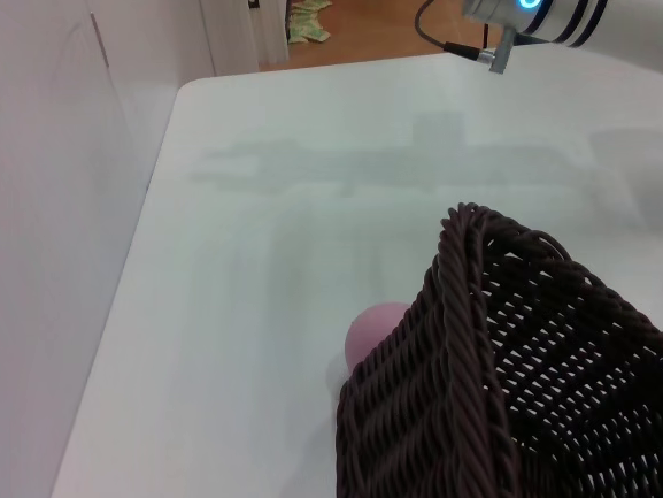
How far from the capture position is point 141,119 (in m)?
0.626

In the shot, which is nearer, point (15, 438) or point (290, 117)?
point (15, 438)

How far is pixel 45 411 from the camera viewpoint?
0.397m

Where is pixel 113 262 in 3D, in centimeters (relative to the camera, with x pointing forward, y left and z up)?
(52.4, 16.4, -1.0)

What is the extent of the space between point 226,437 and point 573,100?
46.6 centimetres

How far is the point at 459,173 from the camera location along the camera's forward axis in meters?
0.606

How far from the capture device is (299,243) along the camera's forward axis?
0.553 m

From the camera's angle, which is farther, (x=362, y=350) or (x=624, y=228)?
(x=624, y=228)

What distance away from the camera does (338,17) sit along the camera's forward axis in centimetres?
267.5

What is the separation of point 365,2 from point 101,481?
2607mm

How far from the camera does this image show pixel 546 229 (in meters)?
0.539

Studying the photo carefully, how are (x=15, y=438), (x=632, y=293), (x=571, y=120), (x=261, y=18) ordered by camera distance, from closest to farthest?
(x=15, y=438) → (x=632, y=293) → (x=571, y=120) → (x=261, y=18)

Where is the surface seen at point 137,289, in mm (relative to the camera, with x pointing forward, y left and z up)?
(527, 147, -30)

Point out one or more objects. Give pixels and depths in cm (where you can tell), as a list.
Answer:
- peach [377,328]: 40.4 cm
- basket [505,380]

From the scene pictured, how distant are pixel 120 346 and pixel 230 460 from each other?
12.8 centimetres

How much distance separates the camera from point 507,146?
2.068 feet

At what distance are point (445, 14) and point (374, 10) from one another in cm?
35.0

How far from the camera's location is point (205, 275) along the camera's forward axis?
53.3cm
